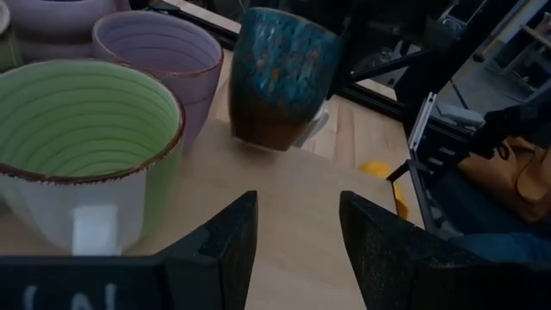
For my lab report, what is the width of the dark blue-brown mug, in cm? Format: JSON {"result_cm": 8.6}
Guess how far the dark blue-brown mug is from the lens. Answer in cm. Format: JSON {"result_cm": 22.4}
